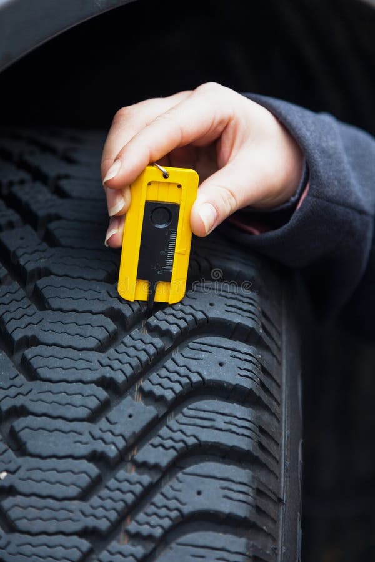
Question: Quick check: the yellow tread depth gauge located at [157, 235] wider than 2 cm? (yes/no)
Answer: yes

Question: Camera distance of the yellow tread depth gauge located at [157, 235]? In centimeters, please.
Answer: 44.3

